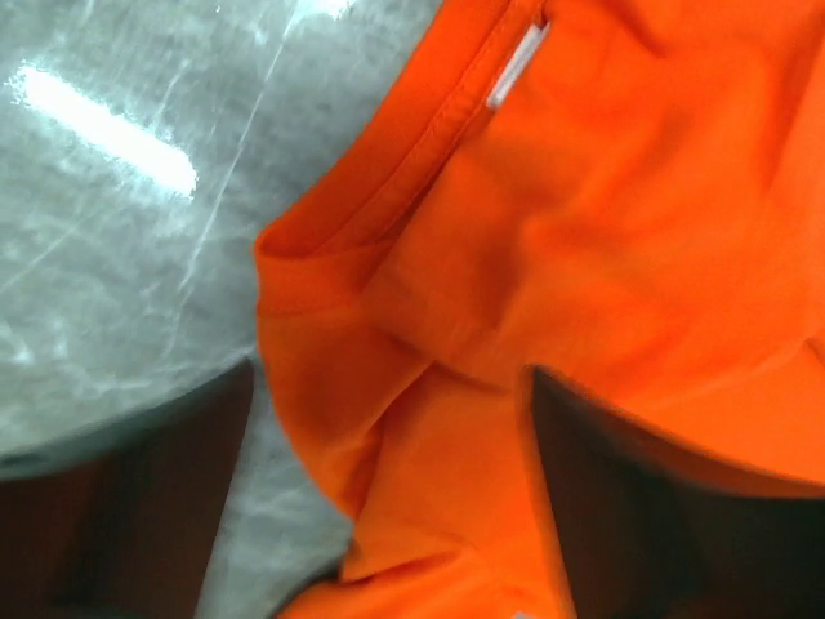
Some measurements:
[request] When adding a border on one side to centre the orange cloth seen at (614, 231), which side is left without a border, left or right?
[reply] left
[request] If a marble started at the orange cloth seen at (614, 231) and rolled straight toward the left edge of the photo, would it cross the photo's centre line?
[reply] yes
